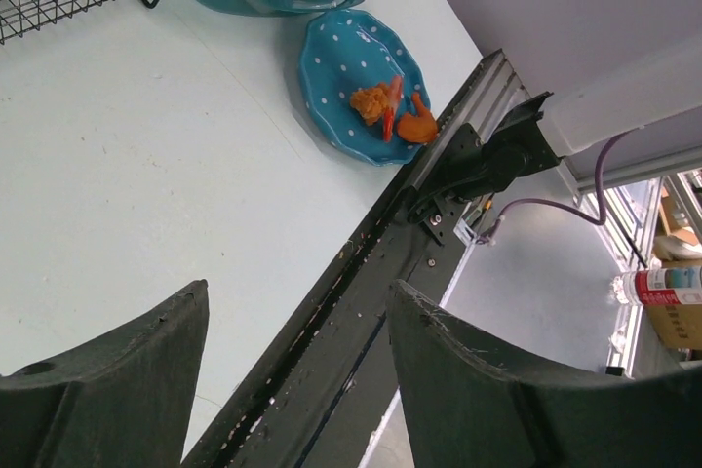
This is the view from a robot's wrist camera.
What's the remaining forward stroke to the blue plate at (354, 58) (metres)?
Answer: 0.409
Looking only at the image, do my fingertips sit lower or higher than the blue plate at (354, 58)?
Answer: Lower.
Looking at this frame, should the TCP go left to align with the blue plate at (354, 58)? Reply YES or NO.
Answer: NO.
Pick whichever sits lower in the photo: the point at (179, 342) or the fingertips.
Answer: The point at (179, 342).
